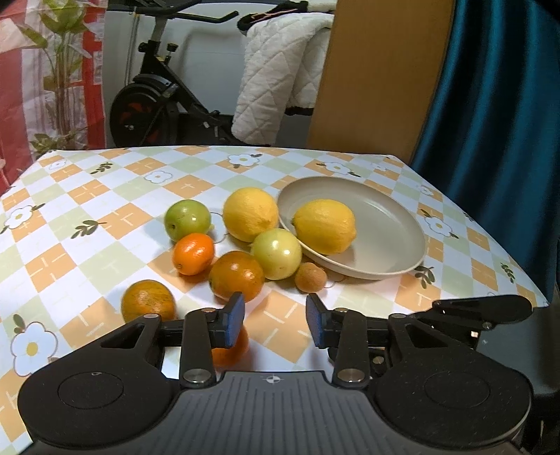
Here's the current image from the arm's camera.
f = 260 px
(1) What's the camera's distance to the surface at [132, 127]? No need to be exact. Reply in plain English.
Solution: As far as I can tell, the surface at [132, 127] is 1.09 meters from the camera.
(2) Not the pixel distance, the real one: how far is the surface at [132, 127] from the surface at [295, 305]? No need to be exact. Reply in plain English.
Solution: From the surface at [132, 127] to the surface at [295, 305] it is 1.29 meters.
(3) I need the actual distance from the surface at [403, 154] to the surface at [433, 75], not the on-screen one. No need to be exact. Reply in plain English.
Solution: The segment joining the surface at [403, 154] and the surface at [433, 75] has a length of 0.26 meters.
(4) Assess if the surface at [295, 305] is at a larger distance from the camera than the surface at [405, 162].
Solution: no
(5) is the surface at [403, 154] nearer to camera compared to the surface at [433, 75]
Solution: no
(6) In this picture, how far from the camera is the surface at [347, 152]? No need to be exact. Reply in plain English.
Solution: The surface at [347, 152] lies at roughly 0.71 meters from the camera.
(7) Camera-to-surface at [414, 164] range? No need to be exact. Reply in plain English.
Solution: The surface at [414, 164] is at a depth of 0.66 meters.
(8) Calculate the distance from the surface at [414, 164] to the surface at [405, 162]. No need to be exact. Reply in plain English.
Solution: The distance from the surface at [414, 164] to the surface at [405, 162] is 0.03 meters.
